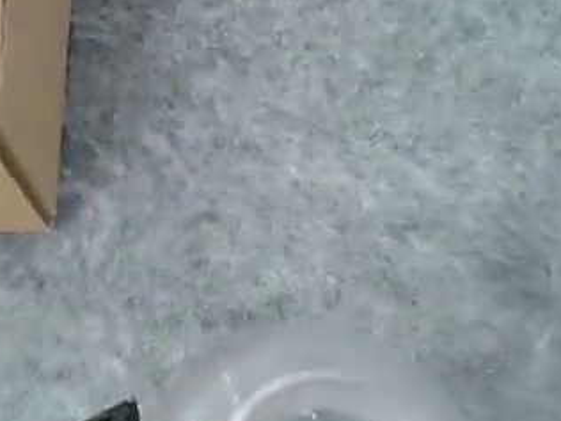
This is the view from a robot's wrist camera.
Operator: Which has the larger distance to the camera, the surface at (389, 77) or the surface at (466, 322)? Tell me briefly.
Robot: That's the surface at (389, 77).
Operator: How far away from the viewer does the surface at (206, 244) sit? No need to be exact. Tell me briefly.
Robot: Roughly 8 inches from the viewpoint.
Operator: From where the camera sits, does the surface at (339, 27) lie nearer than the surface at (510, 382)?
Robot: No.
Operator: Say the depth of the surface at (485, 306). No need to be exact. Tell me briefly.
Robot: The depth is 7 inches.
Operator: I'd like to know the distance between the surface at (206, 244) and the surface at (304, 64). No need to be exact. Tell me briefly.
Robot: Roughly 2 inches.
Operator: What is the depth value of the surface at (304, 64)? No need to be exact. Tell me briefly.
Robot: The camera is 8 inches from the surface at (304, 64).
